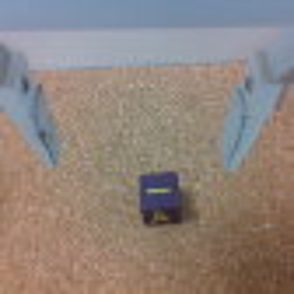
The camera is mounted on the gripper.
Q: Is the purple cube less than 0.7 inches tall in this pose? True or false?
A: False.
